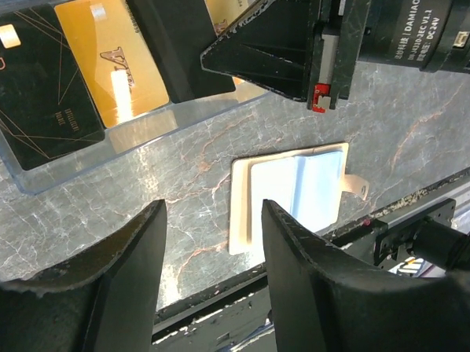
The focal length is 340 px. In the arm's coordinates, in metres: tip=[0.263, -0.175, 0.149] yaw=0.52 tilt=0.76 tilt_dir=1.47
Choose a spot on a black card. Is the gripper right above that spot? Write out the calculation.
Black card: at (12, 47)
Where the gripper would land: (127, 144)
Gap right in the image ~ -0.069 m
Gap up in the image ~ 0.069 m
Image right, in the arm's axes = (cos(yaw), sin(yaw)) = (cos(0.52), sin(0.52)) = (0.868, 0.497)
Image up, in the arm's axes = (-sin(yaw), cos(yaw)) = (-0.497, 0.868)
Move = gap right * image right + gap up * image up = -0.069 * (0.868, 0.497) + 0.069 * (-0.497, 0.868) = (-0.094, 0.026) m
Target = tip + move = (0.263, -0.175) + (-0.094, 0.026) = (0.169, -0.149) m
Distance to move = sqrt((-0.094)**2 + 0.026**2) = 0.098 m
Lined up (within 0.02 m)? 0.098 >= 0.02, so no
